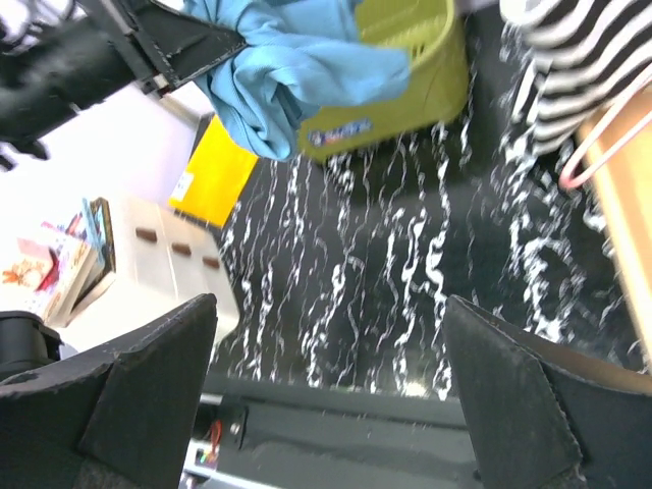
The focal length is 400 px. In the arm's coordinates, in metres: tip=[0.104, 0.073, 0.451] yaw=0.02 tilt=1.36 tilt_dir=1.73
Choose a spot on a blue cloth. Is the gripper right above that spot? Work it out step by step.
Blue cloth: at (307, 63)
Going straight down, the gripper lands at: (519, 395)
Offset right in the image ≈ -0.072 m
Offset up in the image ≈ 0.254 m
Image right, in the arm's axes = (cos(yaw), sin(yaw)) = (cos(0.02), sin(0.02)) = (1.000, 0.020)
Image up, in the arm's axes = (-sin(yaw), cos(yaw)) = (-0.020, 1.000)
Move = offset right · image right + offset up · image up = -0.072 · (1.000, 0.020) + 0.254 · (-0.020, 1.000) = (-0.077, 0.253) m
New position = tip + move = (0.104, 0.073) + (-0.077, 0.253) = (0.027, 0.326) m
Length of the move = √((-0.077)² + 0.253²) = 0.264 m
Lined up (within 0.02 m)? 0.264 ≥ 0.02, so no
